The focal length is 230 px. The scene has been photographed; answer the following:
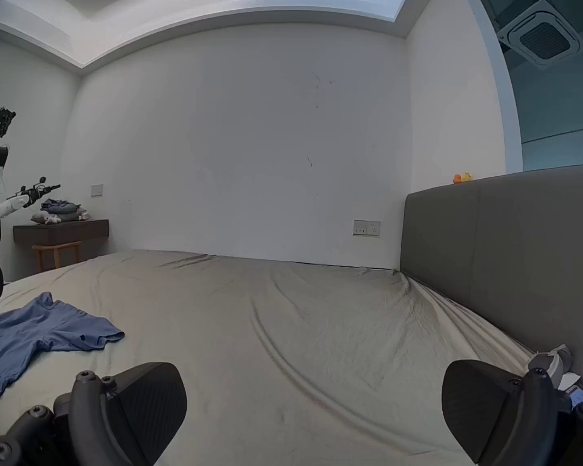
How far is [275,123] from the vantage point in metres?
1.400

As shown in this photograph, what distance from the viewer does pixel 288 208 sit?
1433 mm

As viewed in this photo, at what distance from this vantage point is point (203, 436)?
0.705 feet

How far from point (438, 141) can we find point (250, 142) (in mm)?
1122

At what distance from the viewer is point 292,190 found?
4.672 feet

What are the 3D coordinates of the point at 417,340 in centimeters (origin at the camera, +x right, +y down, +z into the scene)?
(32.5, 27.5, 48.7)

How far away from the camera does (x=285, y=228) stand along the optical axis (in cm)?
144.2

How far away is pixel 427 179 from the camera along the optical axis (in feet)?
3.743

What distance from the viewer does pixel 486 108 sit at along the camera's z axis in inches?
23.75

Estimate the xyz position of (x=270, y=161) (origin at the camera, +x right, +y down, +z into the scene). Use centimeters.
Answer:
(-13.9, -45.5, 142.0)

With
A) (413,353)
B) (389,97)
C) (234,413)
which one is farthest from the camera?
(389,97)

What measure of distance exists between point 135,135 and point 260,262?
4.671 feet

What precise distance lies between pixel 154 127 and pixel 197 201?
2.357 ft

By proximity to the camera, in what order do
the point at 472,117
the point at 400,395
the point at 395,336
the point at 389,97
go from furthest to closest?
the point at 389,97
the point at 472,117
the point at 395,336
the point at 400,395

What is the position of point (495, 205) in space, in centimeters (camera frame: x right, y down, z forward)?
(65.3, -10.7, 54.3)

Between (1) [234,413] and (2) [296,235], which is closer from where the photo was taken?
(1) [234,413]

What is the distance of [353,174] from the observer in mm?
1392

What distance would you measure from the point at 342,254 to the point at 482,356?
1.084 m

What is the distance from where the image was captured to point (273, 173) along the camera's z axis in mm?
1424

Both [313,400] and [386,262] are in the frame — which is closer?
[313,400]

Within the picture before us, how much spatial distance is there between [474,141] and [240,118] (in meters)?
1.352

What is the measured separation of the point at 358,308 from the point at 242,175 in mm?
1092

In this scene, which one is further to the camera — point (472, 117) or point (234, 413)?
point (472, 117)
